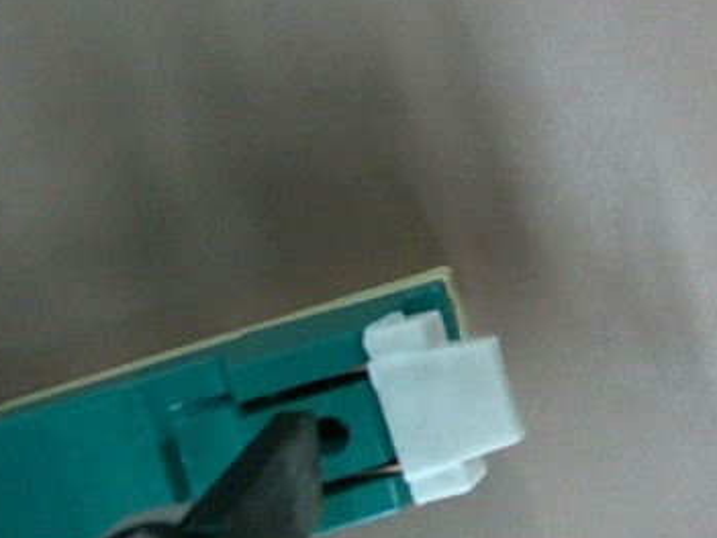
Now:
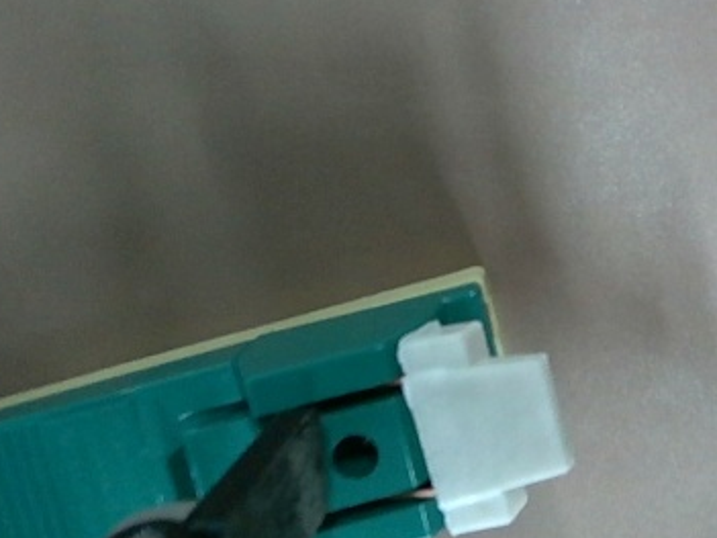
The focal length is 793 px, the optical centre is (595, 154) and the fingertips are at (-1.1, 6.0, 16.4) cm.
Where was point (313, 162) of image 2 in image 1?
[295, 171]
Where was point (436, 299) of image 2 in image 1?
[403, 295]
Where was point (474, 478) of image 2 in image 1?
[435, 452]
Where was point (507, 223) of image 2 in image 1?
[475, 224]
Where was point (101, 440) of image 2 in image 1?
[99, 431]
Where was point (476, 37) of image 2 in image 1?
[450, 44]
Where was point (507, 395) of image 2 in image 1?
[462, 374]
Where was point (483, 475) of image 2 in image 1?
[443, 448]
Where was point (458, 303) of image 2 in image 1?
[423, 297]
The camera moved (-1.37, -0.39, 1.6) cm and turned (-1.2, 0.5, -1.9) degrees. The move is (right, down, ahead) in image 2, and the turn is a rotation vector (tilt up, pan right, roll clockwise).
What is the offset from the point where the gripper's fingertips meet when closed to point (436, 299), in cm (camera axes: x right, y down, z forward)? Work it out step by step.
Match in image 1: (403, 295)
Lens distortion: small
Without the rotation = (403, 295) rotated by (1.2, -0.5, 1.9) degrees = (392, 272)
Shift in x = 392 - 436 = -44 px
Pixels from centre = 392 - 595 = -203 px
Depth = (focal length * move right - pixels from centre * move ahead) / shift = (793 * (-1.37) - (-203) * 1.6) / (-44) = (-1086.41 - (-324.8)) / (-44) = -761.61 / (-44) = 17.3 cm
Right of the camera = (x - centre x) * depth / focal length = (436 - 595) * 17.3 / 793 = -3.5 cm
Down from the camera = (y - centre y) * depth / focal length = (299 - 154) * 17.3 / 793 = 3.2 cm
Offset = (right, down, depth) - fingertips = (-3.5, 3.2, 17.3) - (-1.1, 6.0, 16.4) = (-2.4, -2.8, 0.9) cm
Between the fingers? no
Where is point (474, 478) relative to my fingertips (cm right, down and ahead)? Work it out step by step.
Match in image 1: (435, 452)
Lens distortion: small
Without the rotation = (435, 452) rotated by (1.2, -0.5, 1.9) degrees = (420, 428)
Shift in x = 420 - 474 = -54 px
Pixels from centre = 420 - 595 = -175 px
Depth = (focal length * move right - pixels from centre * move ahead) / shift = (793 * (-1.37) - (-175) * 1.6) / (-54) = (-1086.41 - (-280)) / (-54) = -806.41 / (-54) = 14.9 cm
Right of the camera = (x - centre x) * depth / focal length = (474 - 595) * 14.9 / 793 = -2.3 cm
Down from the camera = (y - centre y) * depth / focal length = (478 - 154) * 14.9 / 793 = 6.1 cm
Offset = (right, down, depth) - fingertips = (-2.3, 6.1, 14.9) - (-1.1, 6.0, 16.4) = (-1.2, 0.1, -1.5) cm
Between the fingers? yes
